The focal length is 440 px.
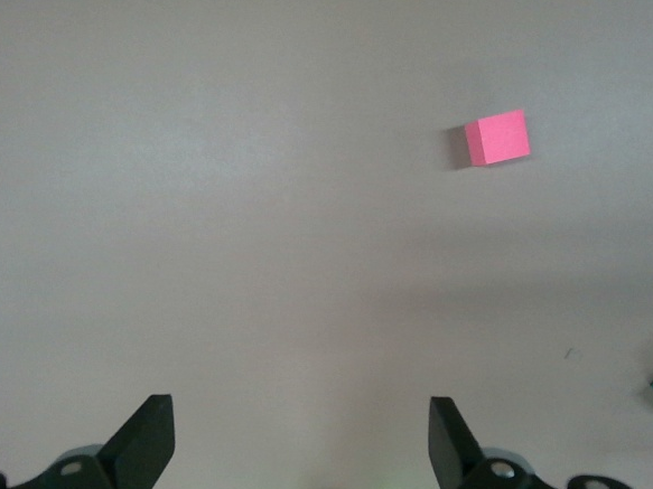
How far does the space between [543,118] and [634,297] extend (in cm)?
30.7

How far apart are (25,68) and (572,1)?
0.78m

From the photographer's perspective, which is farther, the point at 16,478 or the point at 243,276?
the point at 16,478

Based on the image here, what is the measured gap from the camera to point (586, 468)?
69.4 cm

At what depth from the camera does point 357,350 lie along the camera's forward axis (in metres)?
0.68

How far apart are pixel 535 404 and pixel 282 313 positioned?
429mm

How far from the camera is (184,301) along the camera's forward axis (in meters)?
0.67

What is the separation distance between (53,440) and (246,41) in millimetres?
713

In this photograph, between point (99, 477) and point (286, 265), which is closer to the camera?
point (99, 477)

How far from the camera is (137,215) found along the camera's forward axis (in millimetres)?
656

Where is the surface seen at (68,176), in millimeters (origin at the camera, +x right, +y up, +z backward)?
(-386, 102, -651)

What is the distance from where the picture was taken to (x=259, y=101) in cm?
62.7

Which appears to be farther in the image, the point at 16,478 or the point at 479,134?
the point at 16,478

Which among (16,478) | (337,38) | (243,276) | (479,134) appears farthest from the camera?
(16,478)

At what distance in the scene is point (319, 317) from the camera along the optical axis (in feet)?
2.20

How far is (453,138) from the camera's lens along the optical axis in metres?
0.63

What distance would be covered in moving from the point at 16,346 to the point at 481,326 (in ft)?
2.44

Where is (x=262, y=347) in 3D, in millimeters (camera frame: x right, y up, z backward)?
(-101, -163, -681)

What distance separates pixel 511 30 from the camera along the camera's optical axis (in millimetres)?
604

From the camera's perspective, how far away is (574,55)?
60.6cm

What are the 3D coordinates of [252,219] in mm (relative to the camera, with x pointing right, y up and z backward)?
(-111, 36, -652)

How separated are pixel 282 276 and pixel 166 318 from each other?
0.20m

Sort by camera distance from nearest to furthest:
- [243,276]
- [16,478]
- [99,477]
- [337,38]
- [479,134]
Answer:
[99,477]
[479,134]
[337,38]
[243,276]
[16,478]
